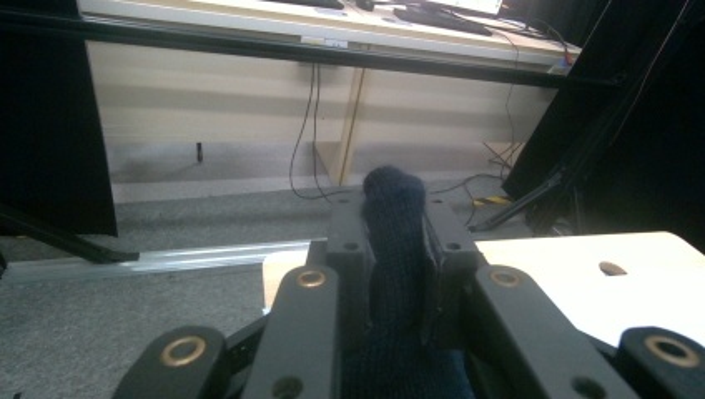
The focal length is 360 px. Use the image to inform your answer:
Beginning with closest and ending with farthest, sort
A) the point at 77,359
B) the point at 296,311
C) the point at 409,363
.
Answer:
the point at 296,311, the point at 409,363, the point at 77,359

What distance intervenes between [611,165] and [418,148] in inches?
39.08

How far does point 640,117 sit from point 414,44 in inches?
35.43

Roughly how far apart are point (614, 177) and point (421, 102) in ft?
2.769

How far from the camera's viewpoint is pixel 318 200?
63.82 inches

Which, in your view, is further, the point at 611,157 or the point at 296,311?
the point at 611,157

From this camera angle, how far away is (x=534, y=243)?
0.597 m

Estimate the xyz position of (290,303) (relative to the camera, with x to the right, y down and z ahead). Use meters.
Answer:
(-0.011, 0.019, 0.065)

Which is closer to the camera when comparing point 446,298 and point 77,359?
point 446,298

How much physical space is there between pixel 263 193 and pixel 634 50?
1502 millimetres

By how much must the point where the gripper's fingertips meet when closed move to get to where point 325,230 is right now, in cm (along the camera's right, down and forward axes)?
(-12.5, 11.9, 135.9)

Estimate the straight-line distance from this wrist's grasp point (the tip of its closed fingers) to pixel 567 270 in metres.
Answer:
0.563

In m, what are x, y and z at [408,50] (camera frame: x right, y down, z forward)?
(0.214, -0.580, 1.406)

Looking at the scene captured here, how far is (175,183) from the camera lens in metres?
1.525

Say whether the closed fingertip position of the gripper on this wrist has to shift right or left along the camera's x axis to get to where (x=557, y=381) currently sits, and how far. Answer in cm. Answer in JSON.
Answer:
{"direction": "right", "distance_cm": 1.8}

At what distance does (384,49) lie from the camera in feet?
4.497

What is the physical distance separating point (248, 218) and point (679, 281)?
1281 millimetres

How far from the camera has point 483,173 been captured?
2.107 m

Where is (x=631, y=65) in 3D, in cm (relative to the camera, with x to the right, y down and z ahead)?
(99.0, -47.7, 127.7)

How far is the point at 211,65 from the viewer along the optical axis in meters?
1.203

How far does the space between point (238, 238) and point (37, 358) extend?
2.065 feet

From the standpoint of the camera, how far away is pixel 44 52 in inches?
30.55

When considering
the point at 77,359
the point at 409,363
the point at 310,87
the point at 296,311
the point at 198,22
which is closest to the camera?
the point at 296,311

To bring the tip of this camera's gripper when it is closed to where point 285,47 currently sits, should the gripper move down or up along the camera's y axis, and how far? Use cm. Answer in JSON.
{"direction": "up", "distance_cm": 38.8}

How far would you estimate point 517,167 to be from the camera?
165.9 centimetres

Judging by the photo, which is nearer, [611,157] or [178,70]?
[178,70]

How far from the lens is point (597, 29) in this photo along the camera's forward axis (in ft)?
3.959
